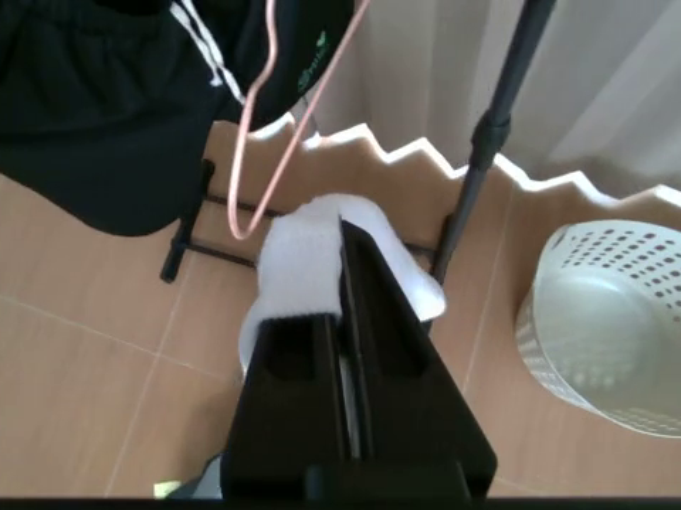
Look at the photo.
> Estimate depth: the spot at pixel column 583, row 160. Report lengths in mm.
1178 mm
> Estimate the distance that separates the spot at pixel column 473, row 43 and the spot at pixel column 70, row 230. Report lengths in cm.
133.1 cm
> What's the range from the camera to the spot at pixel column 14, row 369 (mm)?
1338 mm
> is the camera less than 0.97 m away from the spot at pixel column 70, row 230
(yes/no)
no
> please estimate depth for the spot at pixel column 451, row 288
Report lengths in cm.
128.1 cm
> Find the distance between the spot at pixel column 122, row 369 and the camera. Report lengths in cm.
131.2 cm
